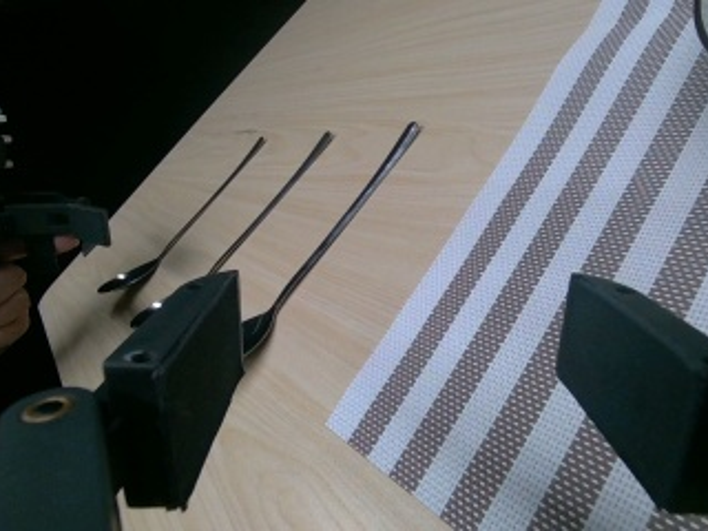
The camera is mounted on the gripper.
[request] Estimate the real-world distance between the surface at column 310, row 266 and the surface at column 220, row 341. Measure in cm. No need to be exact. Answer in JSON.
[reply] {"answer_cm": 17}
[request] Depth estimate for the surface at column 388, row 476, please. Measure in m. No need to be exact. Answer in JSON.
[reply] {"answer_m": 0.16}
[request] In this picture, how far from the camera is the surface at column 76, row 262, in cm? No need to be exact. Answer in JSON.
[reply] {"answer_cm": 54}
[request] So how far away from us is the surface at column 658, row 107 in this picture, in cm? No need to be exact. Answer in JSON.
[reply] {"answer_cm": 18}
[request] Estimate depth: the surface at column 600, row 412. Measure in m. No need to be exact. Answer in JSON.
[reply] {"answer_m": 0.09}
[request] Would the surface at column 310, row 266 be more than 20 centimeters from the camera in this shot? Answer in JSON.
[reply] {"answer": true}
